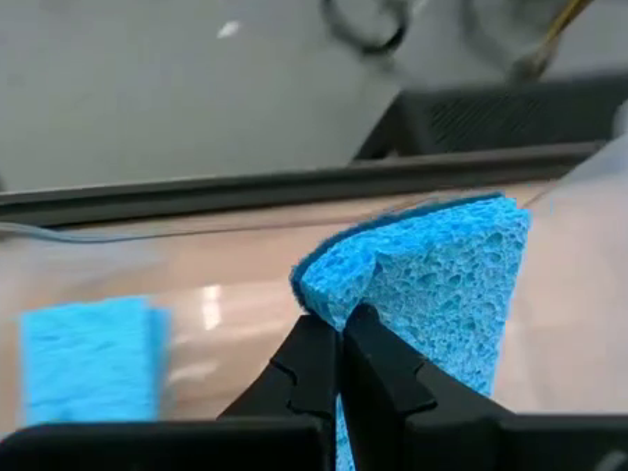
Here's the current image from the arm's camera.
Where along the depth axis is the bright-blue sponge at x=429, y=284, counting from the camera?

about 111 mm

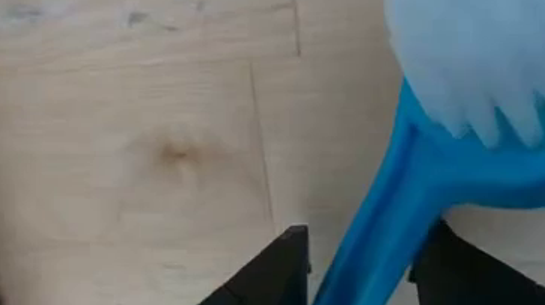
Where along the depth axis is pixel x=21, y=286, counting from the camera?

about 151 mm

